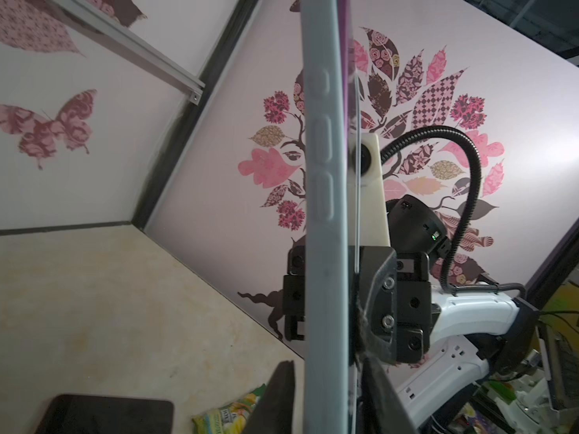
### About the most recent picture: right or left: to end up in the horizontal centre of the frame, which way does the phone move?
right

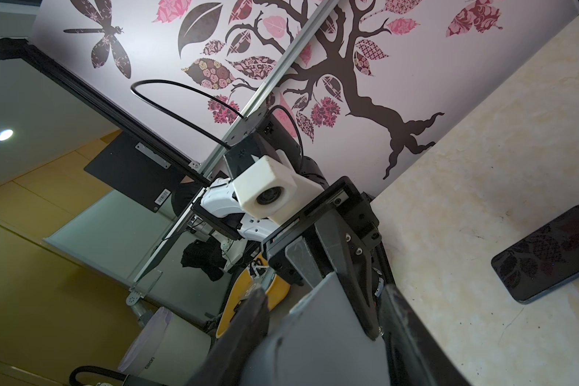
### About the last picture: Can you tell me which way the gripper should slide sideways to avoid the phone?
left

